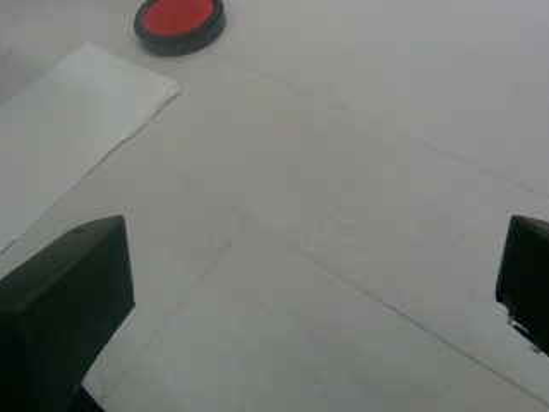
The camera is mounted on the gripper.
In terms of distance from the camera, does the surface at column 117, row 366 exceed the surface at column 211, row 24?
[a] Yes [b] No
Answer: [b] No
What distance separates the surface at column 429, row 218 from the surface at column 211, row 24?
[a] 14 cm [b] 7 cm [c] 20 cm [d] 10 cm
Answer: [c] 20 cm
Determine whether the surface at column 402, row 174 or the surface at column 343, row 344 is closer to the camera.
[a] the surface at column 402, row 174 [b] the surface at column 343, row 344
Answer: [b] the surface at column 343, row 344
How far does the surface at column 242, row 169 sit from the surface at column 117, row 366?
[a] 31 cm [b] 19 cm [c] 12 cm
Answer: [c] 12 cm
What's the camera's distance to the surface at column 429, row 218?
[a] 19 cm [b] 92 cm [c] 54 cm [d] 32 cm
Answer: [a] 19 cm
